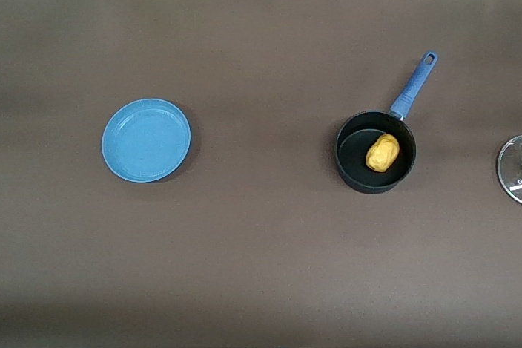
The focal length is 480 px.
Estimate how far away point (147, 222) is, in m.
1.049
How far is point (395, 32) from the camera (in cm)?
120.0
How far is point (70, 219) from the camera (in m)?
1.052
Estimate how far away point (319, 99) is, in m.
1.143
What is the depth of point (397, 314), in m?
0.989
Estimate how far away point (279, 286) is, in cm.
100.6
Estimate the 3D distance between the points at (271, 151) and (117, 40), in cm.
48.1
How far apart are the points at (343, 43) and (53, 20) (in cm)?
72.5
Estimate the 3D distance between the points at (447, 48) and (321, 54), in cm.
31.0
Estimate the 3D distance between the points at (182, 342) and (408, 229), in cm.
52.1
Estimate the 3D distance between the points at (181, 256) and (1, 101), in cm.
57.8
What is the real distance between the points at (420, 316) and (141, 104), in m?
0.767
